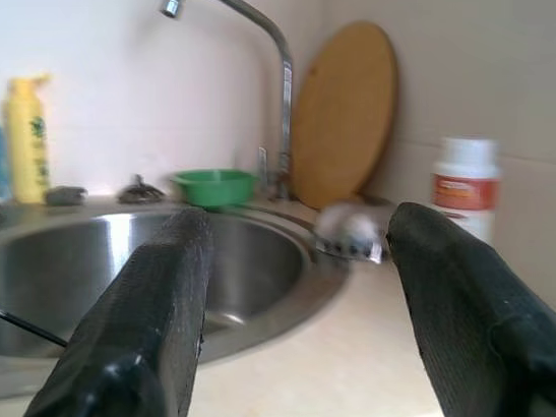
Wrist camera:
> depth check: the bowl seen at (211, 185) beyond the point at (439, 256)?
yes
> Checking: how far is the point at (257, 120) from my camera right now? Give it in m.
0.750 meters
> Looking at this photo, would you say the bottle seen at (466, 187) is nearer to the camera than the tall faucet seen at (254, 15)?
yes
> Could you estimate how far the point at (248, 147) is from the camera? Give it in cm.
75.3 centimeters
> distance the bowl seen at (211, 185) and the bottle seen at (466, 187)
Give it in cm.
39.2 centimeters
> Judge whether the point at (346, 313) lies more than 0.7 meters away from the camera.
no
